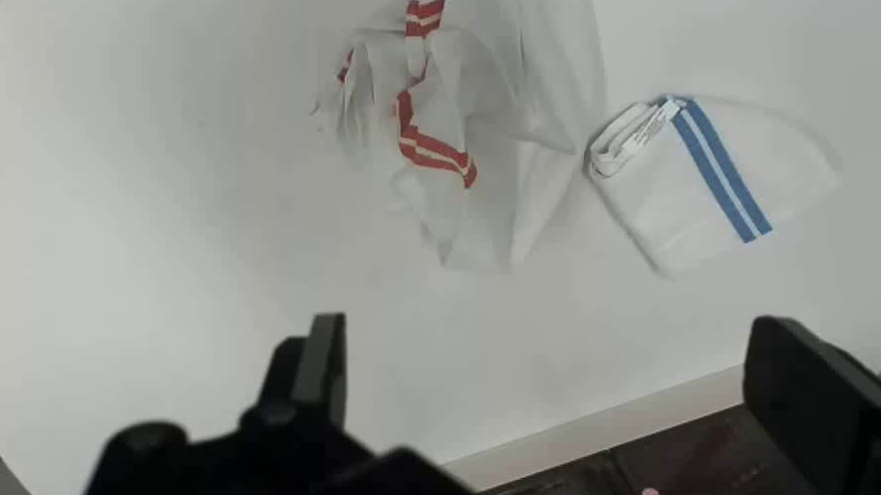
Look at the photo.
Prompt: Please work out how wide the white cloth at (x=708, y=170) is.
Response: 6.4 in.

